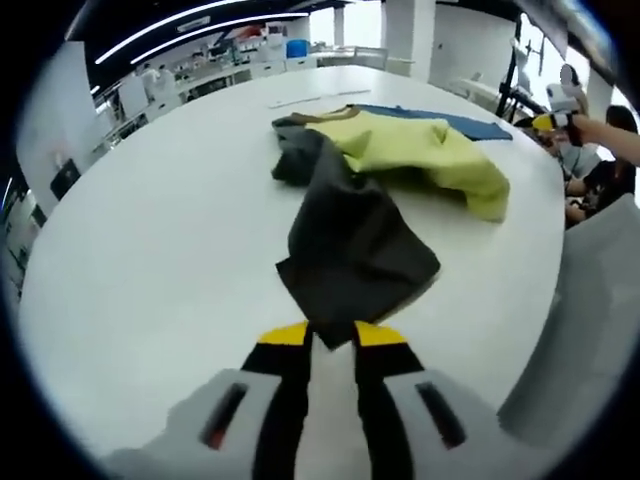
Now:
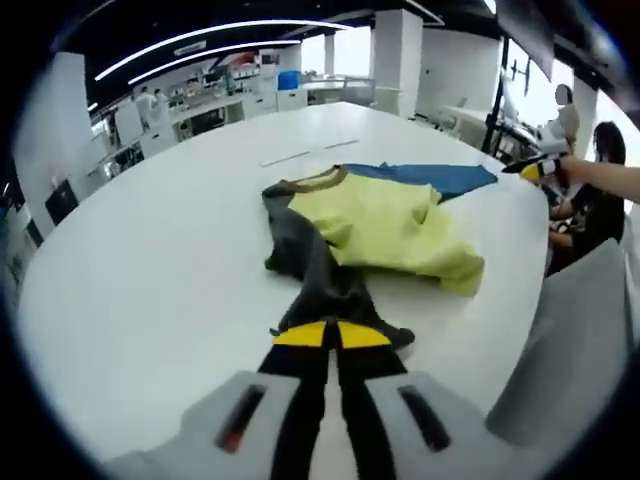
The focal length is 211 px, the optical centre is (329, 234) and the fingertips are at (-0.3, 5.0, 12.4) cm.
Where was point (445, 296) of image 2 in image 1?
[471, 219]
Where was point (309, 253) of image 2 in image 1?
[322, 156]
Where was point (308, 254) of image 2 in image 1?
[321, 157]
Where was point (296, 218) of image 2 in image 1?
[308, 133]
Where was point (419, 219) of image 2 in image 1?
[439, 136]
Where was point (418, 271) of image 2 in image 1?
[442, 181]
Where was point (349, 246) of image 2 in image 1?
[366, 154]
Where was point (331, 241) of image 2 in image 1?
[346, 151]
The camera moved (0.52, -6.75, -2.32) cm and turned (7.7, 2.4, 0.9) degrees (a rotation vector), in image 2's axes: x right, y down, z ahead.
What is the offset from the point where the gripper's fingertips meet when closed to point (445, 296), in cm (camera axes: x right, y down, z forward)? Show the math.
Same point in image 1: (471, 219)
Lens distortion: too large to triangulate
Depth by eye ≈ 22.0 cm
Right of the camera ≈ 14.0 cm
Down from the camera ≈ 7.6 cm
Offset = (right, down, depth) - fingertips = (14.0, 7.6, 22.0) - (-0.3, 5.0, 12.4) = (14.3, 2.6, 9.6) cm
If I closed now, would that point be between the fingertips? no
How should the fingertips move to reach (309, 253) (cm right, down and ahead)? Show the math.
Same point in image 1: (322, 156)
Lens distortion: small
Without the rotation = (322, 156) rotated by (-7.7, -2.4, -0.9) degrees = (313, 187)
Parallax in y = 187 - 253 = -66 px
Pixels from centre = 187 - 234 = -47 px
Depth = (focal length · move down - pixels from centre · move ahead) / parallax = (211 · (-6.75) - (-47) · (-2.32)) / (-66) = (-1424.25 - 109.04) / (-66) = -1533.29 / (-66) = 23.2 cm
Right of the camera = (x - centre x) · depth / focal length = (309 - 329) · 23.2 / 211 = -2.2 cm
Down from the camera = (y - centre y) · depth / focal length = (253 - 234) · 23.2 / 211 = 2.1 cm
Offset = (right, down, depth) - fingertips = (-2.2, 2.1, 23.2) - (-0.3, 5.0, 12.4) = (-1.9, -2.9, 10.8) cm
If I closed now, would that point be between the fingertips? no
